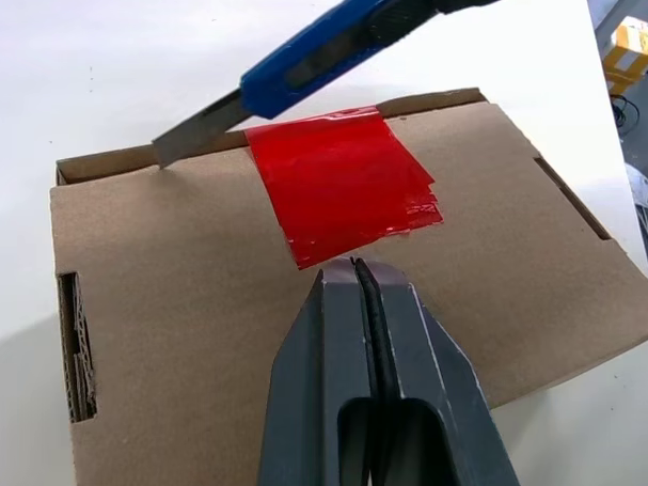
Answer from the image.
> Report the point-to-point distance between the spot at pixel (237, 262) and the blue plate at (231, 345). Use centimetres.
blue plate not visible
> Point to the red tape, then give the depth in centimetres.
(341, 178), 13.5 cm
> Measure how far the spot at pixel (183, 196) and the spot at pixel (393, 112) are from each other. Use centimetres.
8.9
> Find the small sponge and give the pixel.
no small sponge in this image
